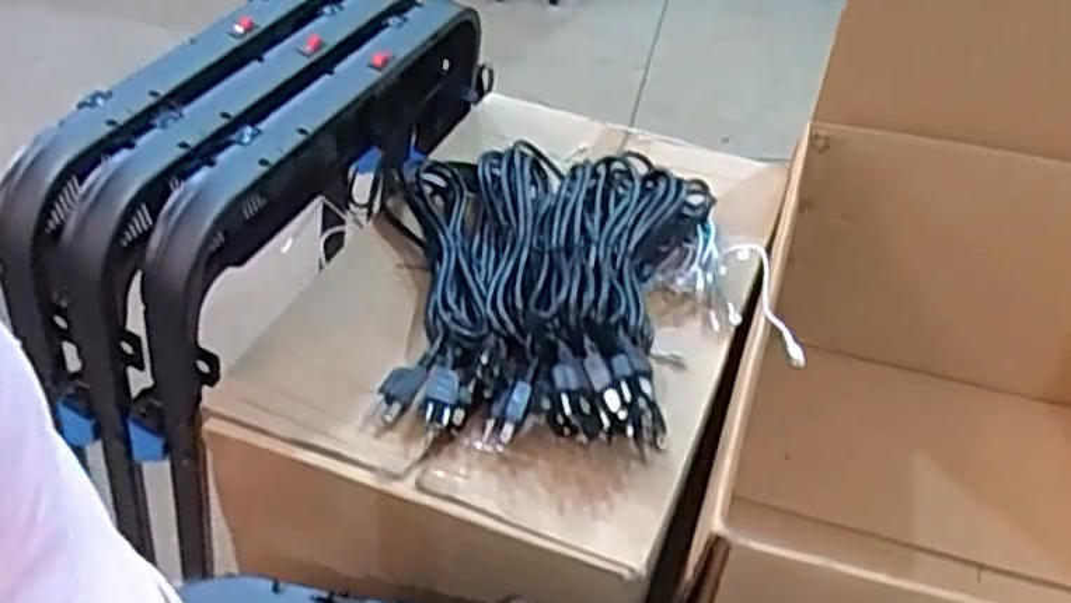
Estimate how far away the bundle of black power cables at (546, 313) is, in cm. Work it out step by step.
Edges: (403, 199), (715, 199)
True span ≈ 26.1 cm
Apparent span = 715 - 403 = 312 px
Focal length ≈ 950 px
Distance from the camera = focal length · true span / apparent span = 950 · 26.1 / 312 = 79.5 cm
